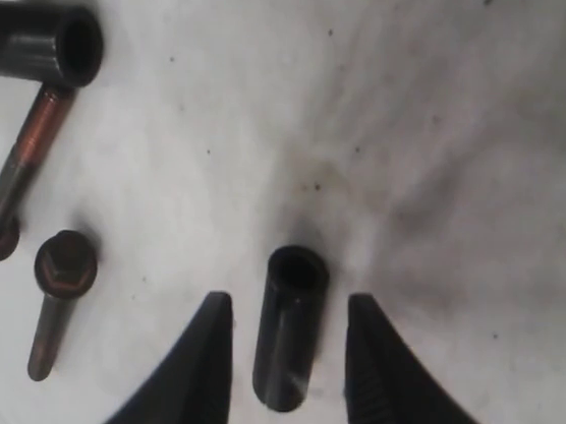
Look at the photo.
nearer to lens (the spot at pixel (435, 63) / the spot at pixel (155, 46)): The spot at pixel (435, 63)
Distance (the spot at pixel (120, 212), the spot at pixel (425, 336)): 0.099 m
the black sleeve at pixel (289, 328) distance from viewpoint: 0.136 m
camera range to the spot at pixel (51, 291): 0.174 m
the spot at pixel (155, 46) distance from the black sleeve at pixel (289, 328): 0.082 m
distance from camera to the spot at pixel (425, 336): 0.136 m
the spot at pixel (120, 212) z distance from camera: 0.163 m
